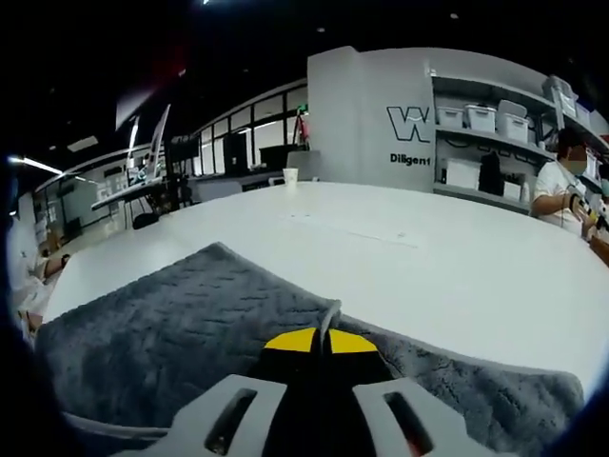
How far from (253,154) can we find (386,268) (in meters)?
5.090

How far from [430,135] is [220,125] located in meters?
5.474

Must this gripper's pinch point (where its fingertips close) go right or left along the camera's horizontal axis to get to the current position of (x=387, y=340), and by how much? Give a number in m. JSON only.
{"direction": "right", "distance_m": 0.038}

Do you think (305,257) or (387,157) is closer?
(305,257)

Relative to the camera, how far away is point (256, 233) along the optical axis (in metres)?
0.346

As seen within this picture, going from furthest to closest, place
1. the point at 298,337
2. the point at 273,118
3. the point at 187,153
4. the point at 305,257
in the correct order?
the point at 273,118 > the point at 187,153 > the point at 305,257 > the point at 298,337

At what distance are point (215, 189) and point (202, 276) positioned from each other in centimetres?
274.6

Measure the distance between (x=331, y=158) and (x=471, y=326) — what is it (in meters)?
3.047

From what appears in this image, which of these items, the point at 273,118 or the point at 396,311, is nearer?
the point at 396,311

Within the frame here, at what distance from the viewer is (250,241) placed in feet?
1.032

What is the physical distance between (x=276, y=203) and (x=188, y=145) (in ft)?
10.299

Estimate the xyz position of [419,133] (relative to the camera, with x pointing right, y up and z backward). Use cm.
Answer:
(150.9, 145.8, -229.2)

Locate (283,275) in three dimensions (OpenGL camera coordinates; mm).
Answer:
(-33, -44, -219)

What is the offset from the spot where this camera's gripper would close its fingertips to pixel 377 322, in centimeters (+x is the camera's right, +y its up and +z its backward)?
(4.1, -1.5, -1.9)

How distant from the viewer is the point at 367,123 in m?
2.563

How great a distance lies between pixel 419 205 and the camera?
524mm

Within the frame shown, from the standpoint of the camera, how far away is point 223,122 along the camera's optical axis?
4738 mm

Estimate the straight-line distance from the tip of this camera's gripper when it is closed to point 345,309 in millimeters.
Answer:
40

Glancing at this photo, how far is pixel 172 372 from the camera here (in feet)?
0.274

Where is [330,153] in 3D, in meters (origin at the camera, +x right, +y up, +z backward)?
(0.268, 1.259, -2.875)

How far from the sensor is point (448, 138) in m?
1.936

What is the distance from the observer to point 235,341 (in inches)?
4.66

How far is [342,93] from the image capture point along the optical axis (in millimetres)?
2479

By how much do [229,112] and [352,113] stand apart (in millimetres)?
3715

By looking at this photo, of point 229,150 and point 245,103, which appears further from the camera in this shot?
point 245,103

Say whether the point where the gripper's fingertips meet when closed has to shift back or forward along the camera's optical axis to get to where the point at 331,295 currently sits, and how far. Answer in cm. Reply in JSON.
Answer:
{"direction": "forward", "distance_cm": 5.5}

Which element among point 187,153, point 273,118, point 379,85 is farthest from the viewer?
point 273,118
